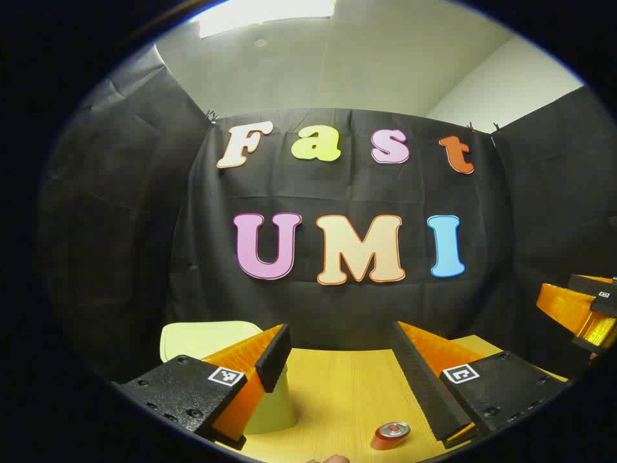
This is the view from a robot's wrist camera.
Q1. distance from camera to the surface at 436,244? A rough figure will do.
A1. Roughly 27 in from the viewpoint.

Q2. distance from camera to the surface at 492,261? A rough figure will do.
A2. Roughly 22 in from the viewpoint.

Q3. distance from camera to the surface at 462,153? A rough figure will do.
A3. Roughly 28 in from the viewpoint.

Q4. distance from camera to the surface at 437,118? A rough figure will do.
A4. Roughly 49 in from the viewpoint.

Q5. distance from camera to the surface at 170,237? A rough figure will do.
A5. Roughly 31 in from the viewpoint.

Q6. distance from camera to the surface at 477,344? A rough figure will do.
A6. Roughly 18 in from the viewpoint.

